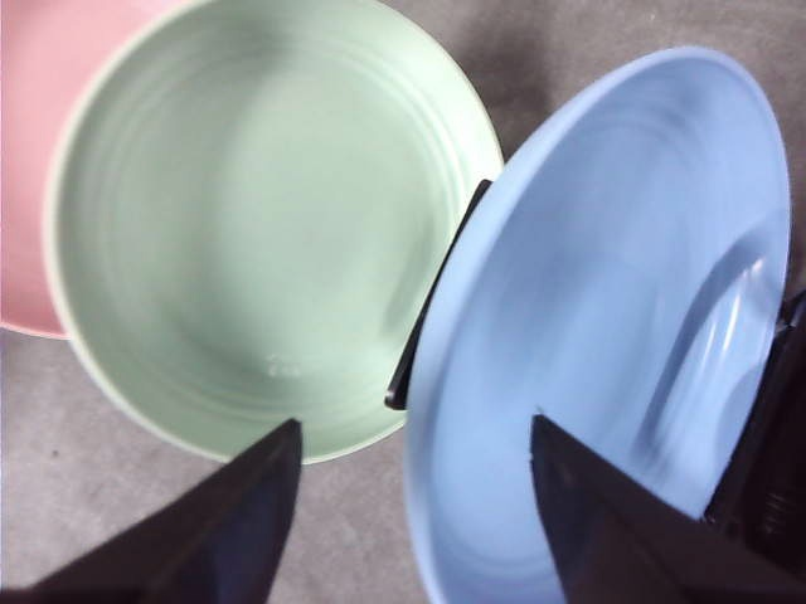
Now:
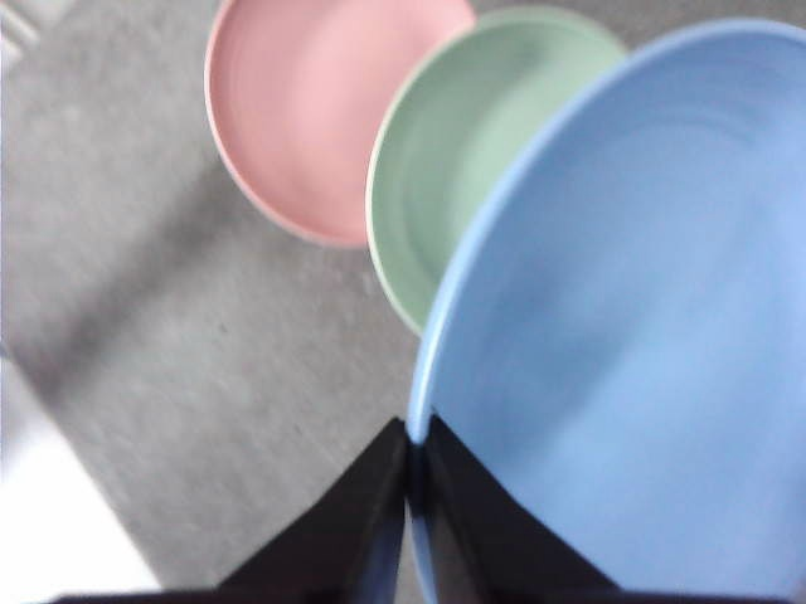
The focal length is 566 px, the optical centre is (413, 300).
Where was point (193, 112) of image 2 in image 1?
out of view
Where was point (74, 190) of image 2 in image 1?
out of view
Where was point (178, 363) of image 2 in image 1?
[17, 505]
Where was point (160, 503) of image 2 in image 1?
out of view
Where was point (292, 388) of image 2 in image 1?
[145, 508]
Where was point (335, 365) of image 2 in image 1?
[186, 468]
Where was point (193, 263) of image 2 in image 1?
[5, 379]
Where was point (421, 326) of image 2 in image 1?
[216, 448]
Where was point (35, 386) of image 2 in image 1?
out of view
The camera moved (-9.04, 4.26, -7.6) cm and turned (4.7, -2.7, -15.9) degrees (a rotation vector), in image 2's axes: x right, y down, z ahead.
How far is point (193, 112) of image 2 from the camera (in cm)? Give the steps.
In image 1: out of view, so can't triangulate
Depth by eye: about 54.9 cm
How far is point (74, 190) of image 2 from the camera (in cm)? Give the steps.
In image 1: out of view, so can't triangulate
Depth by eye: about 55.9 cm
